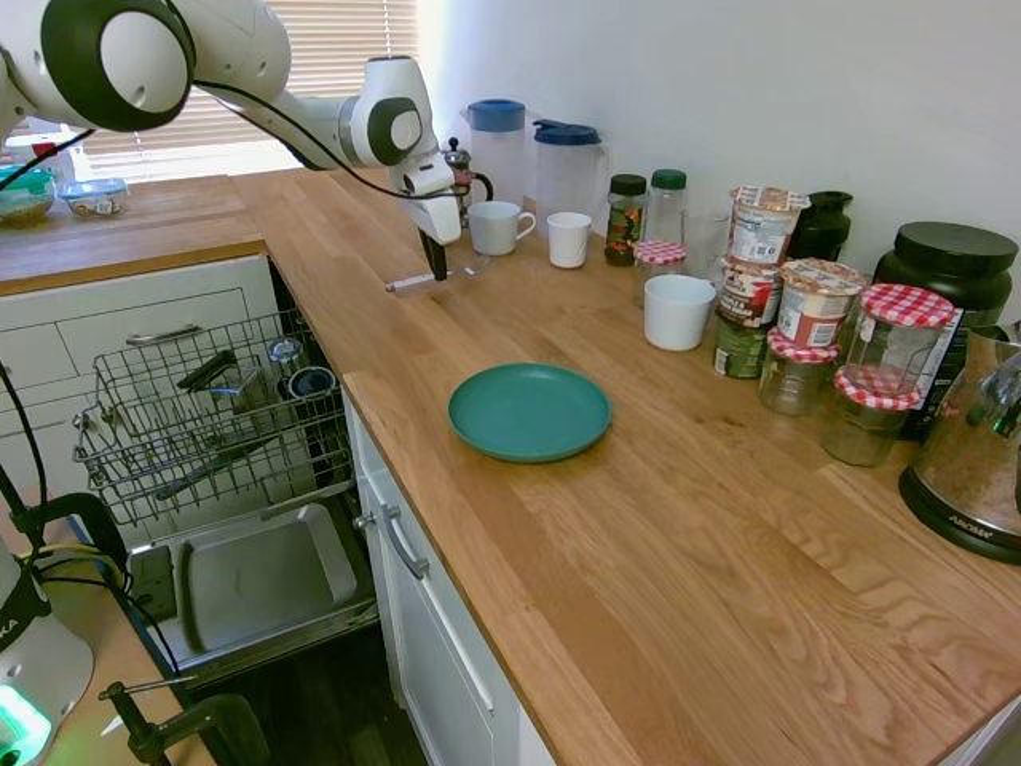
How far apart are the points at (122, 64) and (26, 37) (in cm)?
7.1
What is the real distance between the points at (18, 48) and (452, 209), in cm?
54.5
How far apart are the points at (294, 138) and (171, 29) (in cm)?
36.7
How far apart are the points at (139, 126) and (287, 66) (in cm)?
21.7
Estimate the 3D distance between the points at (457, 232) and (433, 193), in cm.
6.6
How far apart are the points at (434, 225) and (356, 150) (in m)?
0.154
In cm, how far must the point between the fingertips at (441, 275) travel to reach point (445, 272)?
1.6
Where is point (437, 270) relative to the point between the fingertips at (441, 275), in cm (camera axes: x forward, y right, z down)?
-2.2, -0.3, -0.4
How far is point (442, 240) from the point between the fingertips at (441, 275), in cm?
14.5
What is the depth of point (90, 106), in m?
0.458
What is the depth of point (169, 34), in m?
0.472
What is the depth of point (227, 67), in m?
0.590
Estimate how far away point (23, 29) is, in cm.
44.4
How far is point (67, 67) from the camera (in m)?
0.438
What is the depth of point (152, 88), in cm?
46.7
